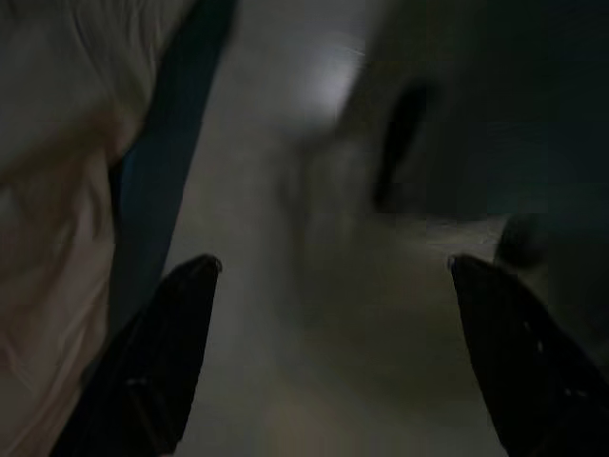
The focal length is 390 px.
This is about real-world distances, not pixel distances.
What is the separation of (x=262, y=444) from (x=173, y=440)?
2.878 ft

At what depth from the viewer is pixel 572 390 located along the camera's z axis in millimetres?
64

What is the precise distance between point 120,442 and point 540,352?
7.8 centimetres

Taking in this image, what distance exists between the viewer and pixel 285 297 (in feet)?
2.593

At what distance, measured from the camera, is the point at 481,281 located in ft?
0.317

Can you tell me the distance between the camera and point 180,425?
84mm

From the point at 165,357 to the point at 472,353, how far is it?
2.90 inches

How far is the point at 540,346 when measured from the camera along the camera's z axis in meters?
0.073

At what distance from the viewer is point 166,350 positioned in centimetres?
7.5

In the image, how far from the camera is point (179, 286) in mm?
88

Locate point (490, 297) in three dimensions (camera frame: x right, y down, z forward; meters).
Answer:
(0.043, 0.016, 0.091)

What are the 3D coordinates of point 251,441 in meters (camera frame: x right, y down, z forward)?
(-0.123, 0.466, 0.843)

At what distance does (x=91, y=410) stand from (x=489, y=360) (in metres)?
0.082

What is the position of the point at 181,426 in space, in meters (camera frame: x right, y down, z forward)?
(-0.028, 0.043, 0.085)

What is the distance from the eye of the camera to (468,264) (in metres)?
0.104

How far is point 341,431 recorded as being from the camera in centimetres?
83.6
